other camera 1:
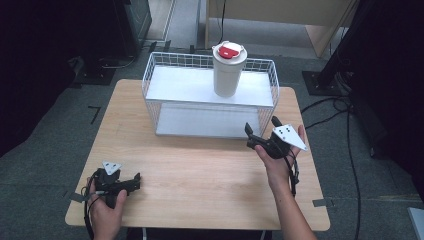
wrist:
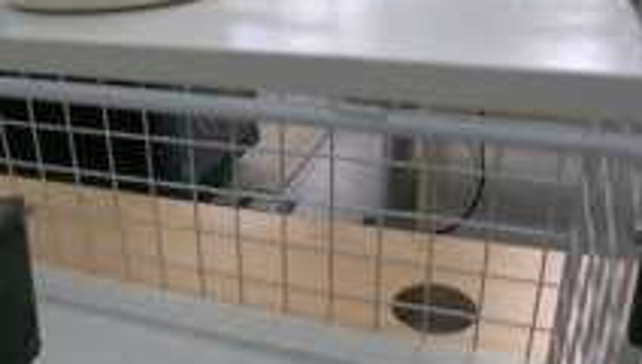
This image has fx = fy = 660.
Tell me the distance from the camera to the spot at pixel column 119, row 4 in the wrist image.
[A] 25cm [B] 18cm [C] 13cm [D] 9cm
B
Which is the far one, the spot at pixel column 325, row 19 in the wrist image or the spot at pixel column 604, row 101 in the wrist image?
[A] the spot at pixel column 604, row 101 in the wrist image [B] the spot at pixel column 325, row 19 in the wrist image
B
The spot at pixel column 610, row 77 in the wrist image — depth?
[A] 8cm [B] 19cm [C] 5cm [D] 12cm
D
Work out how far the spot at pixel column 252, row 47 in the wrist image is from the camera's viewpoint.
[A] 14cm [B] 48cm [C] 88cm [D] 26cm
A
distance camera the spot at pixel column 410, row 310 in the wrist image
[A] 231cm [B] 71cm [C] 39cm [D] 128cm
C
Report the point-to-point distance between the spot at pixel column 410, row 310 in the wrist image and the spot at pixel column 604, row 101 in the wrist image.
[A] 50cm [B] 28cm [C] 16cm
B
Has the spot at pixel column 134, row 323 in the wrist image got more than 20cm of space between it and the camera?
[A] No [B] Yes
B
